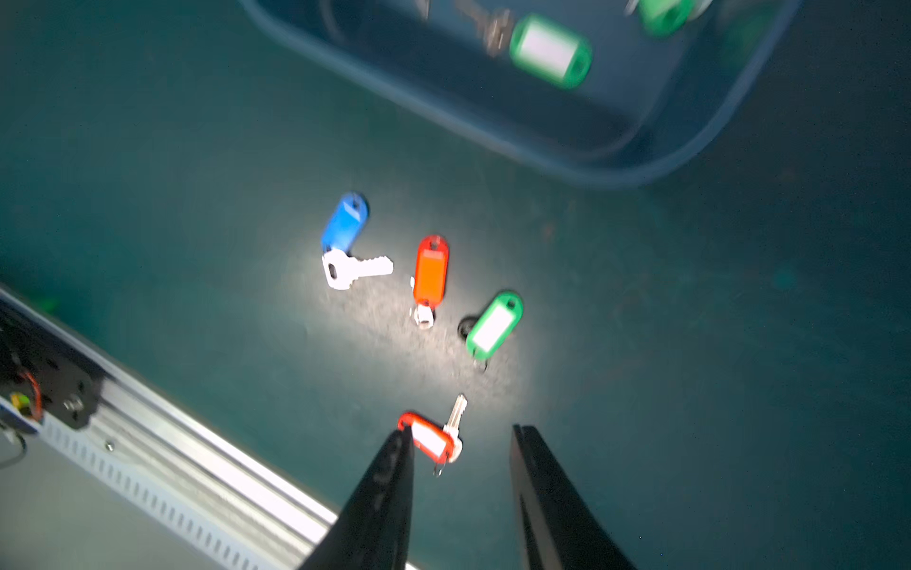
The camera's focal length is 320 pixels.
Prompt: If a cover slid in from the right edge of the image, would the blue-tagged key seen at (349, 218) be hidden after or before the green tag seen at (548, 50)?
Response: after

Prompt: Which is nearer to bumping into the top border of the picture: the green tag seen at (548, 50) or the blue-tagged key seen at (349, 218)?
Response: the green tag

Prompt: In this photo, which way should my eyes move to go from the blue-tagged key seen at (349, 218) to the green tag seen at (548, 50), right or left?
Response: right

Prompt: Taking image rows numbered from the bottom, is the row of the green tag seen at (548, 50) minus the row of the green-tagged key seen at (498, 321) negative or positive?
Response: positive

